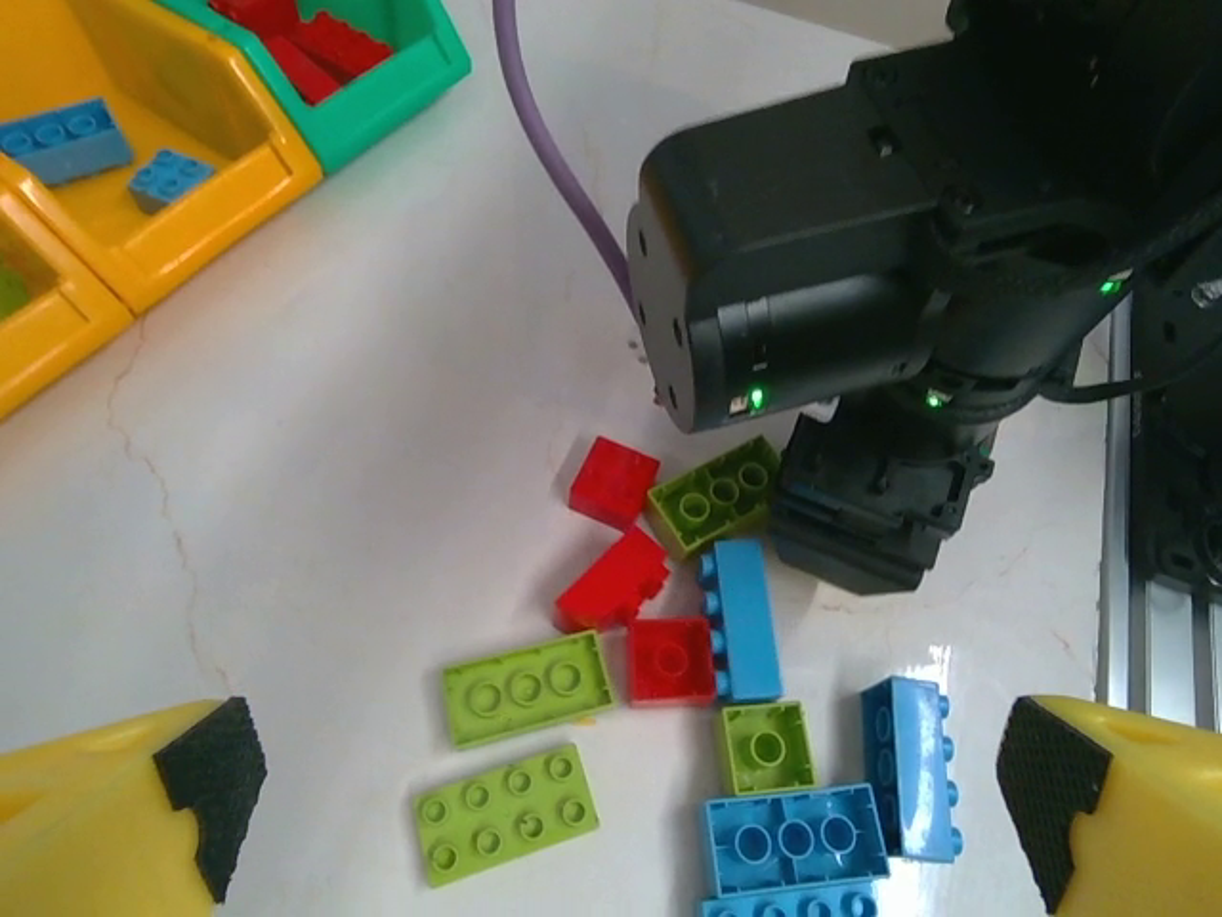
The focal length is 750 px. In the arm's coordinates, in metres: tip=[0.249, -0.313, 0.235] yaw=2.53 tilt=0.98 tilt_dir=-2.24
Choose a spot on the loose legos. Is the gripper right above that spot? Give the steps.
Loose legos: pixel (669, 660)
Where the gripper would land: (580, 841)
Offset right in the picture ~ 0.033 m
Offset up in the picture ~ 0.064 m
Picture right, in the arm's axes = (cos(yaw), sin(yaw)) = (cos(2.53), sin(2.53)) = (-0.819, 0.574)
Picture up, in the arm's axes = (-sin(yaw), cos(yaw)) = (-0.574, -0.819)
Move = offset right * picture right + offset up * picture up = 0.033 * (-0.819, 0.574) + 0.064 * (-0.574, -0.819) = (-0.064, -0.033) m
New position = tip + move = (0.249, -0.313) + (-0.064, -0.033) = (0.185, -0.346) m
Distance to move = sqrt((-0.064)**2 + (-0.033)**2) = 0.072 m
Lined up (within 0.02 m)? 0.072 >= 0.02, so no
